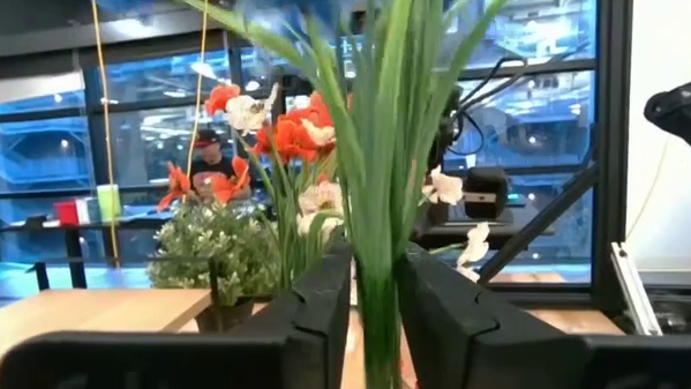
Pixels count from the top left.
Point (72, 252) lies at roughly 2.73 meters from the camera.
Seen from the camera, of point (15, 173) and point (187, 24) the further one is point (15, 173).
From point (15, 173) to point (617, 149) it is 5.30 meters.
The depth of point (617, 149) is 0.57 meters.
